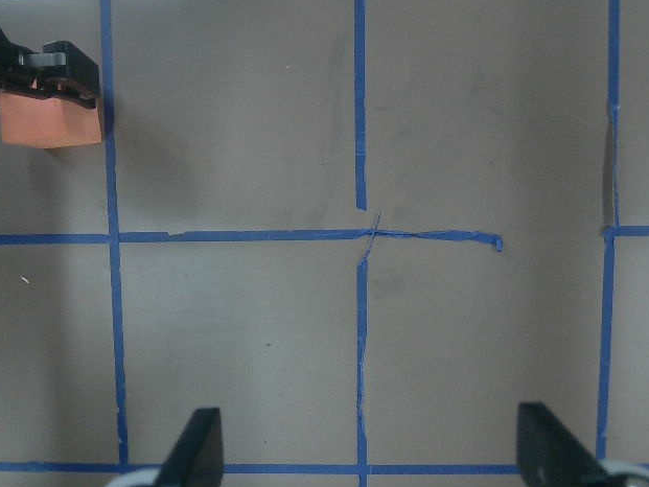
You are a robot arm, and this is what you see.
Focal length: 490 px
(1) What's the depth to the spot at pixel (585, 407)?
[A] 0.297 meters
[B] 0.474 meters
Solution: B
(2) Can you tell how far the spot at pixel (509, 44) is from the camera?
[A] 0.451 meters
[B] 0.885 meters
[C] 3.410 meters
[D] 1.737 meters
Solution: A
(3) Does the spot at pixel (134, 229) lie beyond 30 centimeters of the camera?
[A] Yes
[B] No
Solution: A
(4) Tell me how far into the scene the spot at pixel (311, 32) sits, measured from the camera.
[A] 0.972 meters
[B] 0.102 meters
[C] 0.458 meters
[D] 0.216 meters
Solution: C
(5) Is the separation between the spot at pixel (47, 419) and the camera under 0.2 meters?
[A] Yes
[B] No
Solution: B
